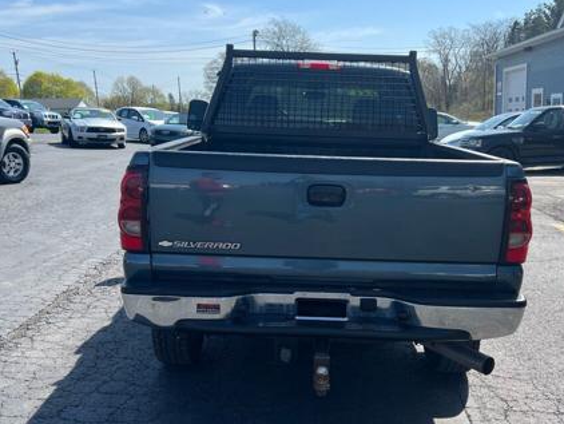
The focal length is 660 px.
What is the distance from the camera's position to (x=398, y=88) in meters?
5.34

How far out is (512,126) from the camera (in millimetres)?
17393

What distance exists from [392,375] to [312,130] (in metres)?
2.03

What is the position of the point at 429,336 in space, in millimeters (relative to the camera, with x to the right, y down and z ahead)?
(722, 607, 3190)

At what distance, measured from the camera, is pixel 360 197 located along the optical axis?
322cm

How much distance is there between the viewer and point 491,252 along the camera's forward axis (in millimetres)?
3238

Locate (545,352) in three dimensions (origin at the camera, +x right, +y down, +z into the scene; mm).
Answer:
(1966, 1044, 4843)

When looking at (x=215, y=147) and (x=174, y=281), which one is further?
(x=215, y=147)

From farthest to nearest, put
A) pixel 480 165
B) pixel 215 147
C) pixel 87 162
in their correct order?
pixel 87 162, pixel 215 147, pixel 480 165

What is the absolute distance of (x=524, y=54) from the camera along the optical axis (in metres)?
30.5

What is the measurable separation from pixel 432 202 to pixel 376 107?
224 cm

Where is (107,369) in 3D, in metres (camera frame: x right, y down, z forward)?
(-1.16, 1.05, 4.41)

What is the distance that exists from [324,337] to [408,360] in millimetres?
1726

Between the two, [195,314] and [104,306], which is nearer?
[195,314]

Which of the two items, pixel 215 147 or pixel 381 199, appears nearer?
pixel 381 199

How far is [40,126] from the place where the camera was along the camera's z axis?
124 feet

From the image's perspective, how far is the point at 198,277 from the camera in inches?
131

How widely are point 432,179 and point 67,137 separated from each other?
2395 centimetres

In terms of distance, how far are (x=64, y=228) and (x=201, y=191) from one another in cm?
653

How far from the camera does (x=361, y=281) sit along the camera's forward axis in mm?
3268

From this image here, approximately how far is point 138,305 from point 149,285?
12cm

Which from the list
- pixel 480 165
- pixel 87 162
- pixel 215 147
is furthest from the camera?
pixel 87 162

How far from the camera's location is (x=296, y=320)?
10.5 feet
